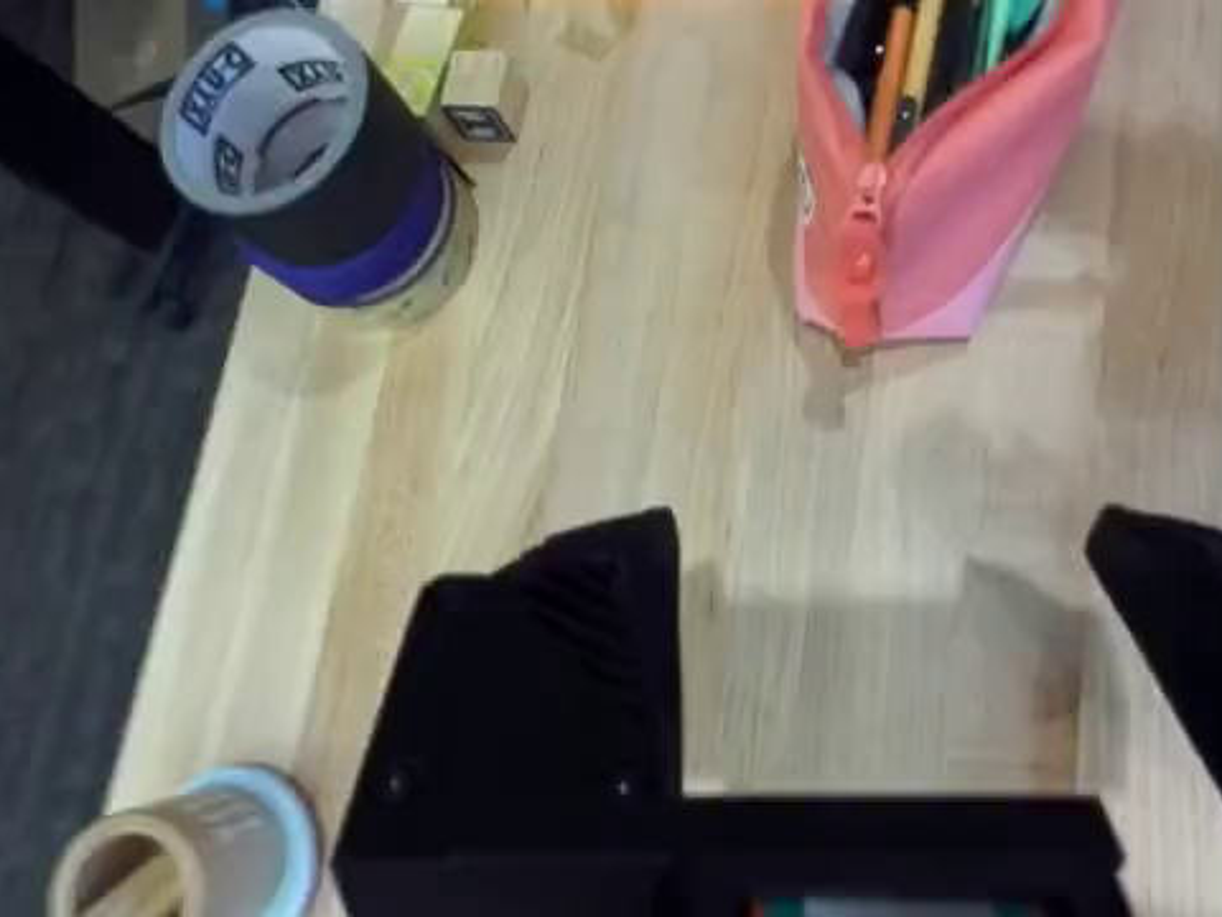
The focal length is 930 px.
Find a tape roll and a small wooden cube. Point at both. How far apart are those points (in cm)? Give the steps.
Tape roll: at (339, 205), depth ≈ 37.2 cm
Small wooden cube: at (487, 92), depth ≈ 43.5 cm
Gap in the image plane ≈ 8.4 cm
Depth gap = 43.5 - 37.2 = 6.3 cm
Distance = √(gap in the image plane² + depth gap²) = √(8.4² + 6.3²) = 10.5 cm
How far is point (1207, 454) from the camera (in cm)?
36.4
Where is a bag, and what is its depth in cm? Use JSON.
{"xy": [912, 227], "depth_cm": 33.0}
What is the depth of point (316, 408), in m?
0.448
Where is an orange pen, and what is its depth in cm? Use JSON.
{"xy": [889, 85], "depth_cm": 37.8}
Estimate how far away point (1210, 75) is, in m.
0.397
